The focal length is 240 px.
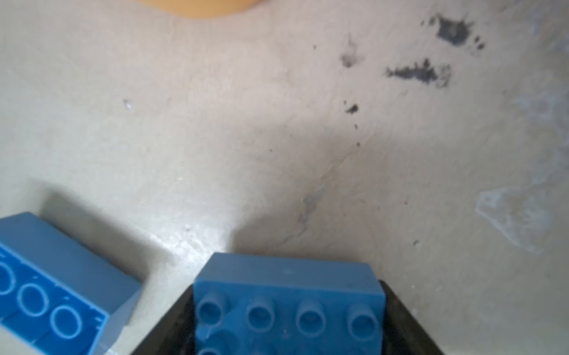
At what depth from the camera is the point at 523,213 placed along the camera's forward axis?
96 millimetres

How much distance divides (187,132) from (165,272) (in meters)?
0.06

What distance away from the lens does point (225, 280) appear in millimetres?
85

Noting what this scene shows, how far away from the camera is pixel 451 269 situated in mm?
102

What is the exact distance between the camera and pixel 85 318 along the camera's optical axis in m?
0.10

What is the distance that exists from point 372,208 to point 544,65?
7.9cm

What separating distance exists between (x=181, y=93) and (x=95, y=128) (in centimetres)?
4.3

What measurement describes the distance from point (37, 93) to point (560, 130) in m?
0.22

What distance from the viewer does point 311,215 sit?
0.346ft

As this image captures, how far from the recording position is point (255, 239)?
0.11m

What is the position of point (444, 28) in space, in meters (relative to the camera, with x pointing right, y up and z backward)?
(0.060, 0.053, -0.089)

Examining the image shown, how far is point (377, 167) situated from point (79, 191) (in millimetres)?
135

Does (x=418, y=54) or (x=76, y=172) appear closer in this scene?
(x=418, y=54)

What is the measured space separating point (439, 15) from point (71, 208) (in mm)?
176

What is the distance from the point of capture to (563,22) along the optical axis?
3.36 inches

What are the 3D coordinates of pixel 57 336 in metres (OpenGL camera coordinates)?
(-0.095, -0.062, -0.105)

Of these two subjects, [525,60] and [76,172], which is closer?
[525,60]

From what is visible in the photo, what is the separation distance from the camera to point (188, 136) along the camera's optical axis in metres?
0.10

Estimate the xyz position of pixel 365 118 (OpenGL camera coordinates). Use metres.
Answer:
(0.033, 0.022, -0.097)

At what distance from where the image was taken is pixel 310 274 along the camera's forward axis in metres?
0.09
